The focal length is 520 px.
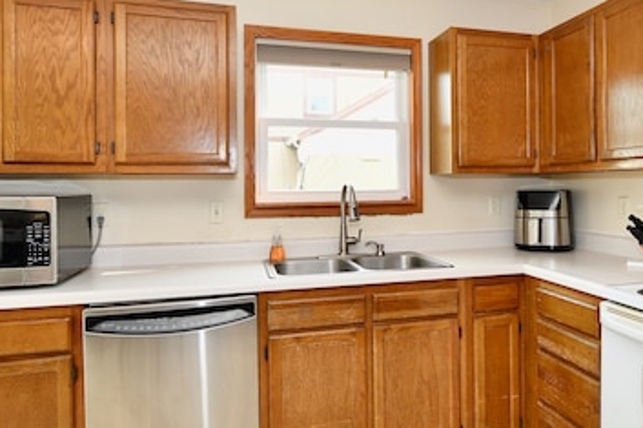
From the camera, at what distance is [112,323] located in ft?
6.79

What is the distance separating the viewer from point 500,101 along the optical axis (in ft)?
8.94

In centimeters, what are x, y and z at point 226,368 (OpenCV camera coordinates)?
(-36, 61, 215)

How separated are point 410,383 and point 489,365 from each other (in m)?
0.40

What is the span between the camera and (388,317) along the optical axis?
7.58ft

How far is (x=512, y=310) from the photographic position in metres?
2.43

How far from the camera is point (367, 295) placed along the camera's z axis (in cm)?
228

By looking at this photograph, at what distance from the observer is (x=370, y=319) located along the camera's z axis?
2.29m

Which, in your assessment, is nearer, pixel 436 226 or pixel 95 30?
pixel 95 30

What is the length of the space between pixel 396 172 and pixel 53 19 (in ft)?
5.99

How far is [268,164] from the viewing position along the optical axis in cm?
290

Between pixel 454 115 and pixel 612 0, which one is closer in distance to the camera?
pixel 612 0

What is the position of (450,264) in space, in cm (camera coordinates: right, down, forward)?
(63, 24, 245)

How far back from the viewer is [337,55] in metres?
2.91

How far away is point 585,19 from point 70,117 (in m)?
2.41

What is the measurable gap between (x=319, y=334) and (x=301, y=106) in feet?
4.28

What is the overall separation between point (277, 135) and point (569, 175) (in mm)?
1786

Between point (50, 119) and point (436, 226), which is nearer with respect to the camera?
point (50, 119)

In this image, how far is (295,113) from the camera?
9.57 ft

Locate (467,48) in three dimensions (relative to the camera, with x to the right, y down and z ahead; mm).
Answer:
(790, -892, 2672)

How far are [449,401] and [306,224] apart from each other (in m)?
1.17
